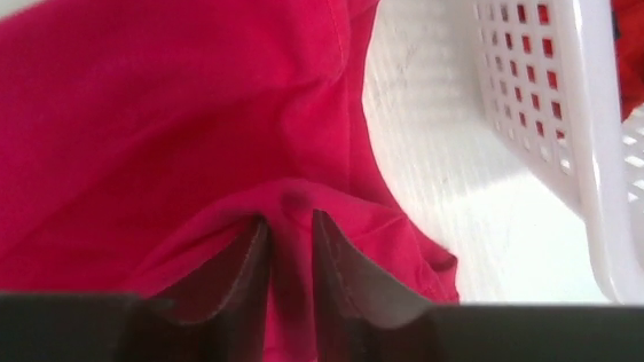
Question: State the lateral offset of the basket at pixel (529,65) with respect to the gripper tips. I need it in cm.
Answer: 8.4 cm to the right

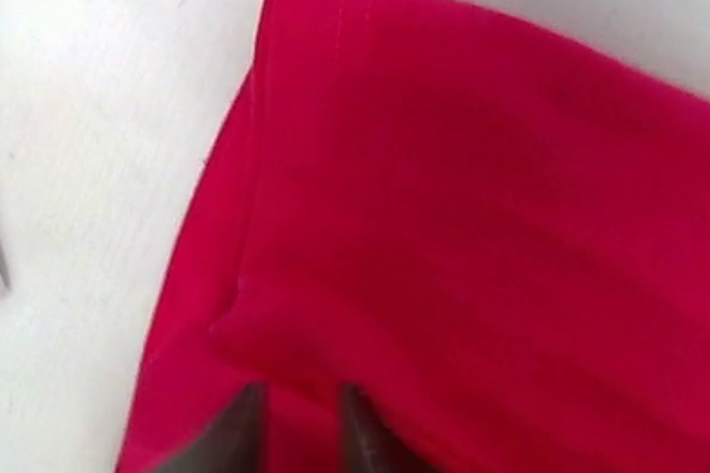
Question: State the lateral offset of the pink shirt at pixel (537,268) with respect to the gripper tips. I need it in cm.
Answer: 5.8 cm to the right

